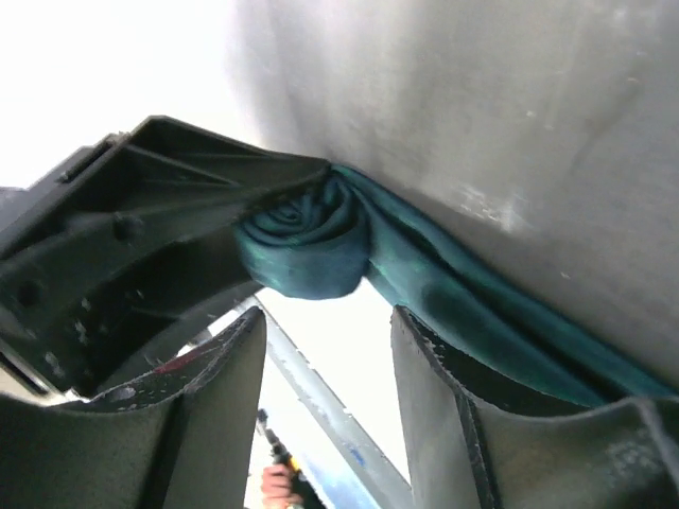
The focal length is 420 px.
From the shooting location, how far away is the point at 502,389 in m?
0.077

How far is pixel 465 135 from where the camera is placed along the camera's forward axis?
11.0 cm

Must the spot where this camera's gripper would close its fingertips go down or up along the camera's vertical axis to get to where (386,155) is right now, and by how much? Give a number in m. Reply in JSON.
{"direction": "up", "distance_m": 0.055}

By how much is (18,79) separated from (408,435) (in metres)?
0.810

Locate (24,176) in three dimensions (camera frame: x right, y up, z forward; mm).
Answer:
(-560, 145, 732)

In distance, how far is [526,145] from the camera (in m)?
0.097

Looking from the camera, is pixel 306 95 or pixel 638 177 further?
pixel 306 95

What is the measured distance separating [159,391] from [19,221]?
0.295 feet

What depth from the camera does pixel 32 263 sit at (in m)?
0.119

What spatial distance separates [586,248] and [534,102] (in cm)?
3.6

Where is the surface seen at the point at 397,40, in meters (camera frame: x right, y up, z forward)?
(0.016, 0.060, 0.114)

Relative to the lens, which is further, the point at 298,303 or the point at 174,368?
the point at 298,303

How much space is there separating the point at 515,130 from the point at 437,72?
2.6 cm

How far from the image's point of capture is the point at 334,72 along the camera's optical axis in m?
0.144

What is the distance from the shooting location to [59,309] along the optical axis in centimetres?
13.0

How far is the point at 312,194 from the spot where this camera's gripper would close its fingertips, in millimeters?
48

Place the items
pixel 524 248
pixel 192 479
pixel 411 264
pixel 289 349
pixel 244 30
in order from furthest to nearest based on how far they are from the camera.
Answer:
pixel 289 349, pixel 244 30, pixel 411 264, pixel 524 248, pixel 192 479

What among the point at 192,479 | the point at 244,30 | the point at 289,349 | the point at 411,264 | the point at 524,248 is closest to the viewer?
the point at 192,479

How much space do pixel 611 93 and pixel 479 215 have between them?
0.048 metres

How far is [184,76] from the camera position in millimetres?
286

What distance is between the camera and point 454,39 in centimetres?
9.9

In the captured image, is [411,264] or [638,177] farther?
[411,264]

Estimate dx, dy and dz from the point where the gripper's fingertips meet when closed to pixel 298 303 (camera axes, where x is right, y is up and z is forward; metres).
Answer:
(-0.027, -0.015, 0.169)

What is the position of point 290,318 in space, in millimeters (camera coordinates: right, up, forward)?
(-43, -53, 363)

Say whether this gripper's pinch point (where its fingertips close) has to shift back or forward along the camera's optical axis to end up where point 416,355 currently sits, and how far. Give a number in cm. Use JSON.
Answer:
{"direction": "back", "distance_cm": 4.6}

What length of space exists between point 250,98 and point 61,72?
64.5 centimetres

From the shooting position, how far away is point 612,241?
9.1cm
